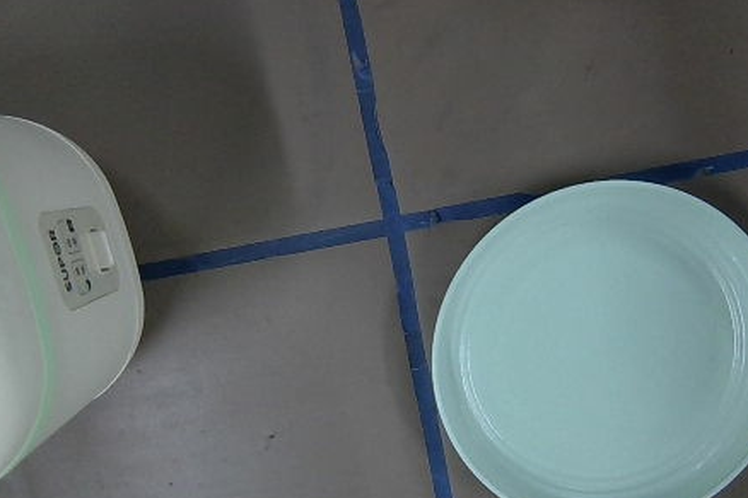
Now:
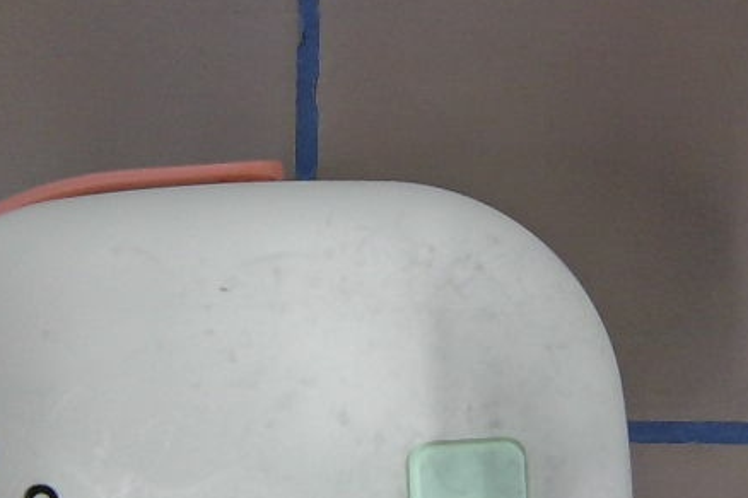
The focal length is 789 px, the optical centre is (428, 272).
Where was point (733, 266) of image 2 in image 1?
[272, 112]
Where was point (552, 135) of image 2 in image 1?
[106, 34]
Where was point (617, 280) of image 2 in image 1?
[185, 141]
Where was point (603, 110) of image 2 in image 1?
[141, 5]
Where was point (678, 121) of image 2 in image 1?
[202, 4]
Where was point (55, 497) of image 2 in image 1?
out of view
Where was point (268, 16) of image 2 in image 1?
out of view
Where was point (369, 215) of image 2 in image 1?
out of view
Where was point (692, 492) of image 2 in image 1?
[281, 294]
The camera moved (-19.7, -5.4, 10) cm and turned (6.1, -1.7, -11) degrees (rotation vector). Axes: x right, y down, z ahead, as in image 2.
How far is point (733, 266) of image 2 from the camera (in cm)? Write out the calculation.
Same point in image 1: (272, 112)
Lens distortion: small
With the camera's turn undone = (272, 112) rotated by (-6.1, 1.7, 11) degrees = (323, 174)
Shift in x = 323 − 733 = -410 px
Pixels from centre = 323 − 428 = -105 px
Depth = (focal length × move right − pixels from centre × move ahead) ÷ shift = (789 × (-19.7) − (-105) × 10) ÷ (-410) = (-15543.3 − (-1050)) ÷ (-410) = -14493.3 ÷ (-410) = 35.3 cm
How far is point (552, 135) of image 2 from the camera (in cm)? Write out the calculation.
Same point in image 1: (106, 34)
Lens distortion: small
With the camera's turn undone = (106, 34) rotated by (-6.1, 1.7, 11) degrees = (183, 73)
Shift in x = 183 − 552 = -369 px
Pixels from centre = 183 − 428 = -245 px
Depth = (focal length × move right − pixels from centre × move ahead) ÷ shift = (789 × (-19.7) − (-245) × 10) ÷ (-369) = (-15543.3 − (-2450)) ÷ (-369) = -13093.3 ÷ (-369) = 35.5 cm
